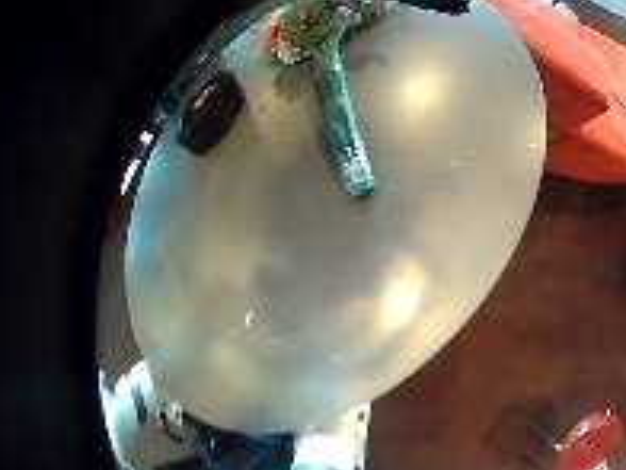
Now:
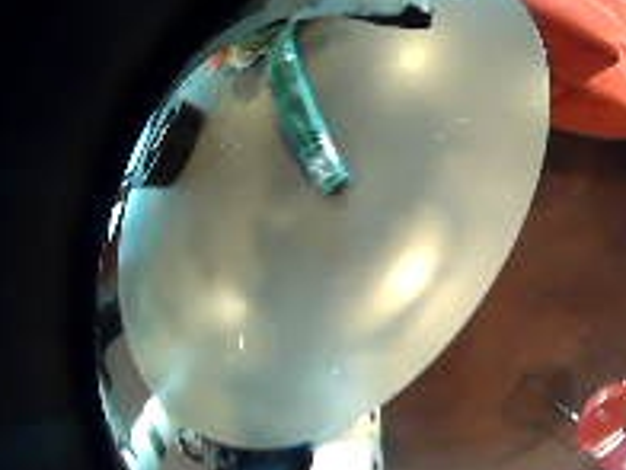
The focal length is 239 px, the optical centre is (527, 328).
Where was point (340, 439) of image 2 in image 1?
[325, 433]
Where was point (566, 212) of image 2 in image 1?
[554, 250]
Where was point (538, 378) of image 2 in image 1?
[521, 410]
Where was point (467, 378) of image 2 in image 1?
[451, 405]
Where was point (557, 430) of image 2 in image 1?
[539, 461]
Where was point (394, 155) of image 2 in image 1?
[417, 174]
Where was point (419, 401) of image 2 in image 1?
[401, 425]
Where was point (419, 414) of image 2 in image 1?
[398, 440]
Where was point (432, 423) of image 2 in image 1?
[412, 449]
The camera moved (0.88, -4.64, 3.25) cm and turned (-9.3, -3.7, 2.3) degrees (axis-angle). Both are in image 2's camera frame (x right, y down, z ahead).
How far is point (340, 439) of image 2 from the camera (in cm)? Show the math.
In image 1: (325, 433)
Lens distortion: too large to triangulate
Estimated depth ≈ 28.8 cm
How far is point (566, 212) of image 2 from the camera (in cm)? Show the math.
In image 1: (554, 250)
Lens distortion: too large to triangulate
Estimated depth ≈ 113.9 cm
